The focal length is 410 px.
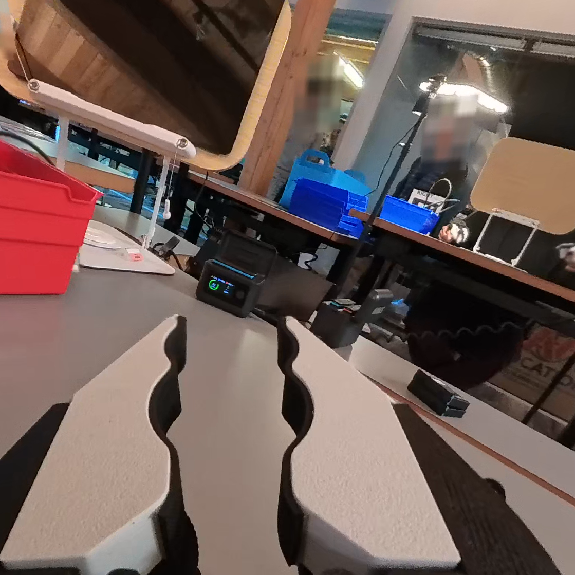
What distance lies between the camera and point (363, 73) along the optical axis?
4.312 meters

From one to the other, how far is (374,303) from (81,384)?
0.368m

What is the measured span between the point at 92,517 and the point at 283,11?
2.098 ft

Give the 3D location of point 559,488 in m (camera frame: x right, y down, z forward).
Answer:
(0.259, 0.199, 0.409)

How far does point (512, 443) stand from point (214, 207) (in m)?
2.097

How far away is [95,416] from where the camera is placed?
0.271ft

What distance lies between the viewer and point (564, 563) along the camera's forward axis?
0.289m

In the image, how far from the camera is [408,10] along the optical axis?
159.54 inches

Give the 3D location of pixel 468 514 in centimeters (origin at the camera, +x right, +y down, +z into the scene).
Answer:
(3.0, 3.9, 6.9)

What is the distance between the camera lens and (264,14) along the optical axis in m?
0.578

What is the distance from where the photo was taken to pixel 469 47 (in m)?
4.025

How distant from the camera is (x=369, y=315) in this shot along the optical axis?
542 mm

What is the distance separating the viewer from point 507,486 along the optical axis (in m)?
0.370

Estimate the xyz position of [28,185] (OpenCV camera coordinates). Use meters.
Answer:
(-0.196, -0.074, 0.305)

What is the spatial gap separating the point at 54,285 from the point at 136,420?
33.4 centimetres

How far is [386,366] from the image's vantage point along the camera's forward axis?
57.1cm

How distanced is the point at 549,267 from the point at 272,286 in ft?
5.334
